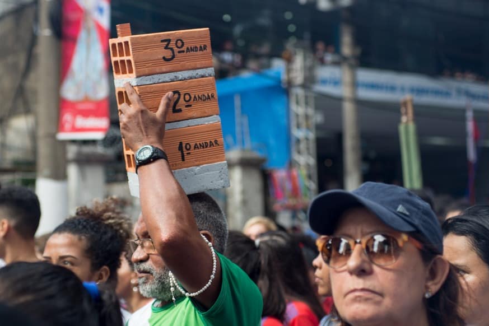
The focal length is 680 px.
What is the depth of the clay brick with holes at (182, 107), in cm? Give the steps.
Edge pixels: (119, 106), (217, 96)
Actual span ≈ 35.0 cm
Apparent span = sqrt((217 - 119)^2 + (106 - 96)^2) = 99 px
Depth = focal length * actual span / apparent span = 680 * 35.0 / 99 = 240.4 cm
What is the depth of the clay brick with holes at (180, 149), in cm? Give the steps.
Edge pixels: (124, 157), (223, 141)
Actual span ≈ 35.2 cm
Apparent span = sqrt((223 - 124)^2 + (157 - 141)^2) = 100 px
Depth = focal length * actual span / apparent span = 680 * 35.2 / 100 = 239.4 cm
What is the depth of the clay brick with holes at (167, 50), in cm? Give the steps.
Edge pixels: (109, 52), (210, 41)
Actual span ≈ 35.7 cm
Apparent span = sqrt((210 - 109)^2 + (52 - 41)^2) = 102 px
Depth = focal length * actual span / apparent span = 680 * 35.7 / 102 = 238.0 cm
